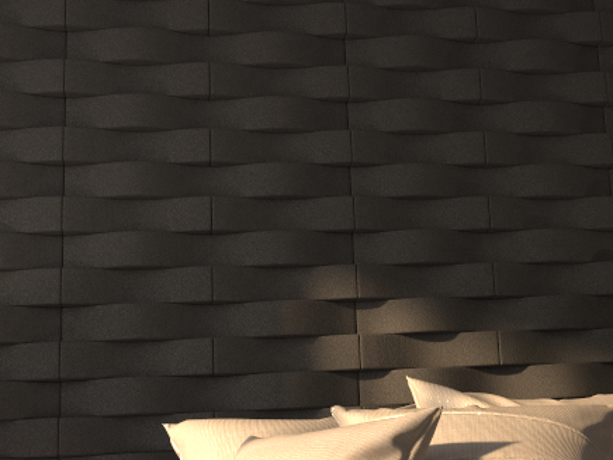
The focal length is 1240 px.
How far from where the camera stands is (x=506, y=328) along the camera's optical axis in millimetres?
3544

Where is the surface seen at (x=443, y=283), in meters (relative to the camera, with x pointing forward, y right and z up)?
(3.55, 0.40, -0.15)

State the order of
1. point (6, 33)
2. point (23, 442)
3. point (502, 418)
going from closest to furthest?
point (502, 418), point (23, 442), point (6, 33)

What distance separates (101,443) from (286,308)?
1.97ft

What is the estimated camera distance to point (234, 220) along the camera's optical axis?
351 centimetres

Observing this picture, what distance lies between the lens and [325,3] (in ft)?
12.1

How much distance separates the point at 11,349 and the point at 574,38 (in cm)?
188

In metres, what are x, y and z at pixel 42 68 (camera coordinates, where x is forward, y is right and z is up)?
(3.55, -0.73, 0.45)

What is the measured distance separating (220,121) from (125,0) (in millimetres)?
448

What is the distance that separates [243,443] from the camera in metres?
2.66

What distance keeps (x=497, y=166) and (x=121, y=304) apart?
116cm

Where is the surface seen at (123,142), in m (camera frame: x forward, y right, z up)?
(3.55, -0.51, 0.25)

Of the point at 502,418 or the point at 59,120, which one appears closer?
the point at 502,418

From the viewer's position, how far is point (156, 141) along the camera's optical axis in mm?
3563

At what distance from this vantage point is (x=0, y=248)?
342 cm

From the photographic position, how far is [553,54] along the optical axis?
12.2ft

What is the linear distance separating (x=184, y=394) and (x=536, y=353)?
3.27 ft

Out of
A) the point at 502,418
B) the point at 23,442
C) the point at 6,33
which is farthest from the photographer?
the point at 6,33

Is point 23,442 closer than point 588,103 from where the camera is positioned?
Yes

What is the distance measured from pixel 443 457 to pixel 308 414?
3.29 feet

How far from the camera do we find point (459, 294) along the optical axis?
3534 millimetres

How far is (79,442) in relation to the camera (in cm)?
332

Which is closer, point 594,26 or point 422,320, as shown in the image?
point 422,320
